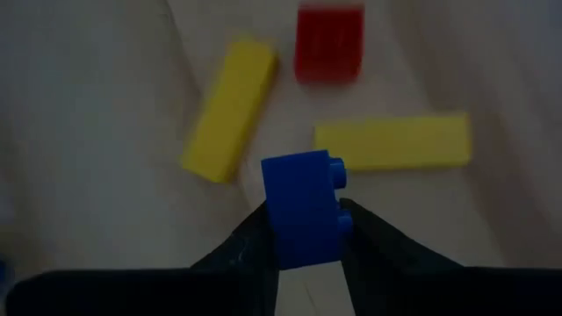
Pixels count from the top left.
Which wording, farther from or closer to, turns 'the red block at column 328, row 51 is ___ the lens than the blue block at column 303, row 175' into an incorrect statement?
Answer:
closer to
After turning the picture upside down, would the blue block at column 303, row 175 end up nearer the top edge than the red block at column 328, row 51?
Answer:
yes
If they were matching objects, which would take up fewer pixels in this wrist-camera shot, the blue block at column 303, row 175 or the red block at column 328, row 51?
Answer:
the red block
